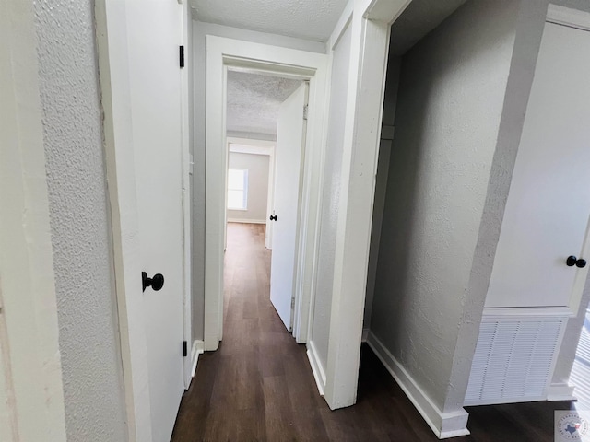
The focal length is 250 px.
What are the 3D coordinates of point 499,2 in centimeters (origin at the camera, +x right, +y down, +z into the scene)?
(87, -94, 105)

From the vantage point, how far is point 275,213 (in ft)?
8.73

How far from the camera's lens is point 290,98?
84.4 inches

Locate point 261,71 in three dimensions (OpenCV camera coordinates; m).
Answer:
(-0.23, -1.02, 1.67)

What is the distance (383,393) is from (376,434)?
11.6 inches

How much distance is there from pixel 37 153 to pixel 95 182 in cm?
16

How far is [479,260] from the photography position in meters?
1.16

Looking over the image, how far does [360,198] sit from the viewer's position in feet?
4.10

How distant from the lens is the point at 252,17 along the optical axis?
1.48 m

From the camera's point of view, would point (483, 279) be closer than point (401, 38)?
Yes

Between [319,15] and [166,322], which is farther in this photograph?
[319,15]

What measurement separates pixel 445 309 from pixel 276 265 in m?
1.56

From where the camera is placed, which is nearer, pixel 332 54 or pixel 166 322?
pixel 166 322

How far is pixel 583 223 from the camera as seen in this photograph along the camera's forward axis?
1.33 metres

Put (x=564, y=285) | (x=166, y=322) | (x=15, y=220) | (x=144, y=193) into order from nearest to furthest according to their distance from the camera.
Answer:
(x=15, y=220), (x=144, y=193), (x=166, y=322), (x=564, y=285)

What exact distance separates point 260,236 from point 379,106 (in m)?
4.93

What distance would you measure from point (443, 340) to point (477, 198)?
2.47ft

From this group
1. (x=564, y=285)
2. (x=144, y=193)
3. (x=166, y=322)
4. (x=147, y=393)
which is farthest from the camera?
(x=564, y=285)

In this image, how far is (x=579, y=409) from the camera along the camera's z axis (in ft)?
4.83

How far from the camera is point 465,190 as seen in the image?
121 centimetres

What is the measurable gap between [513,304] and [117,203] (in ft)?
6.15

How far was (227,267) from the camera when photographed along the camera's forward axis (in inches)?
141

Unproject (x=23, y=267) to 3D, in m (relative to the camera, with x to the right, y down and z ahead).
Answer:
(-0.34, 0.06, 0.30)
